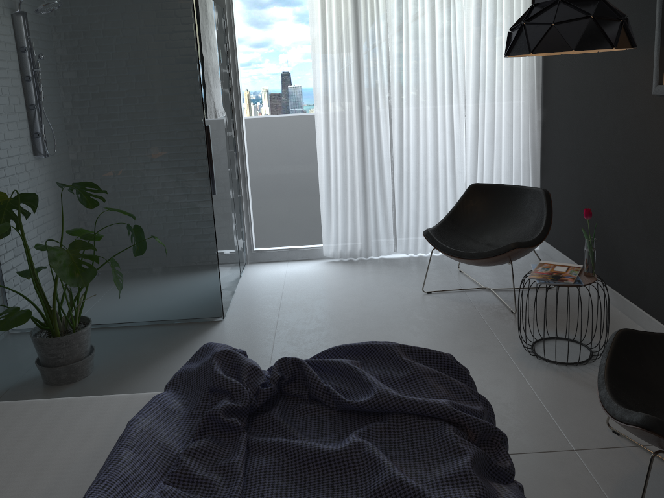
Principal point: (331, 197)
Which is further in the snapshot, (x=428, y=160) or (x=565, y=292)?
(x=428, y=160)

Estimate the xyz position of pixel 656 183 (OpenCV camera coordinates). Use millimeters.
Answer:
(1761, -80, 3107)

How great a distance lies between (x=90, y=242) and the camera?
364 centimetres

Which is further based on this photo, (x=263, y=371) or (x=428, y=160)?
(x=428, y=160)

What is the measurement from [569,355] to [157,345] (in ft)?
7.70

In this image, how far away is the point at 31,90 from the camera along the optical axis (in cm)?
345

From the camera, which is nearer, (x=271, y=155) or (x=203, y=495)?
(x=203, y=495)

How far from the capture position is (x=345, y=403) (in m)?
1.63

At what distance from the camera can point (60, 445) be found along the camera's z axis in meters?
1.77

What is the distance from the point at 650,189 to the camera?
3.17 metres

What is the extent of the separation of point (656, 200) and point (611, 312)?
0.82 meters

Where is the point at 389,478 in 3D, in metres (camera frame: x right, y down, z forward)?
(0.13, 0.66, 1.35)

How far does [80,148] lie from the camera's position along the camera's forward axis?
139 inches

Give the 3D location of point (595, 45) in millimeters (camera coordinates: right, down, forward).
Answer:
(1153, -669, 2506)

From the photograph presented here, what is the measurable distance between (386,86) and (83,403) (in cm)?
333

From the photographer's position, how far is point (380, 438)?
153 centimetres

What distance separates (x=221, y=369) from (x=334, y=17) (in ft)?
11.1

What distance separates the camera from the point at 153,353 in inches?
132

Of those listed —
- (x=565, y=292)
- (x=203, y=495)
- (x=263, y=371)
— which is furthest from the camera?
(x=565, y=292)

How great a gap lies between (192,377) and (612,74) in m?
3.03

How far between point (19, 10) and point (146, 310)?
6.50 feet

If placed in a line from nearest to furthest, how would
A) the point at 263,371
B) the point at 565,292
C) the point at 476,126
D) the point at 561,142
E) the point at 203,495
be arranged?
the point at 203,495 < the point at 263,371 < the point at 565,292 < the point at 561,142 < the point at 476,126

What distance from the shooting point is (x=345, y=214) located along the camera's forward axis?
15.7 feet
